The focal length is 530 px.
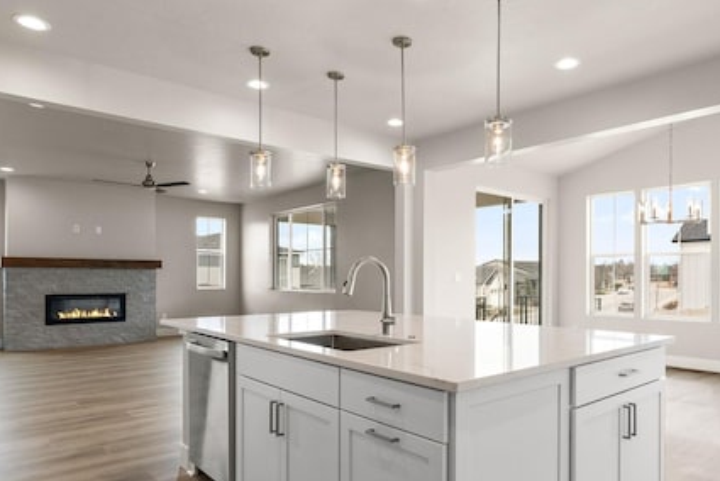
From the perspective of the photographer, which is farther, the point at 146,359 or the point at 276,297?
the point at 276,297

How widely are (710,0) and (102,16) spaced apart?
11.3 feet

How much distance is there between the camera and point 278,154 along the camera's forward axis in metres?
6.26

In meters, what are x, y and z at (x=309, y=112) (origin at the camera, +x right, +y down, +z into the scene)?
(-0.44, -1.18, 5.17)

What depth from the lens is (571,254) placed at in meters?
7.45

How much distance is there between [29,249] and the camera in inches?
339

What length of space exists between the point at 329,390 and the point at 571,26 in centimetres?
263

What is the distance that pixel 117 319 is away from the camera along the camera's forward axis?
9213 mm

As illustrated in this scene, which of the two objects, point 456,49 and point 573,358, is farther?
point 456,49

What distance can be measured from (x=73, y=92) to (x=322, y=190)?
4.65m

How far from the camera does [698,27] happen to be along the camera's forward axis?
3.07m

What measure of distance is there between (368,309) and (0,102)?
429 cm

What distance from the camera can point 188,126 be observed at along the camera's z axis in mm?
4560

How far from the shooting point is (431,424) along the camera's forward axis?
58.7 inches

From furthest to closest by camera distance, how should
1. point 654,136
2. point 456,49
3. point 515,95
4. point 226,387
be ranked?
1. point 654,136
2. point 515,95
3. point 456,49
4. point 226,387

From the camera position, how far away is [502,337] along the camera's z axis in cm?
230

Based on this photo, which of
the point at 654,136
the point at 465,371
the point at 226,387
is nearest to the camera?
the point at 465,371

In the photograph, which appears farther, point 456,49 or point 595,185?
point 595,185

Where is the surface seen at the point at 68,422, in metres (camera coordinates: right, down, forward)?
(-2.20, 1.41, 4.30)

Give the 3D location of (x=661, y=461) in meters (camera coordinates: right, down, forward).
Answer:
(1.37, 1.00, 2.19)

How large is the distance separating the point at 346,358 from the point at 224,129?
3.40 meters

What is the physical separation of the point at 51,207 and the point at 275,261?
3.42 meters

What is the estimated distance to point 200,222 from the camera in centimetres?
1067
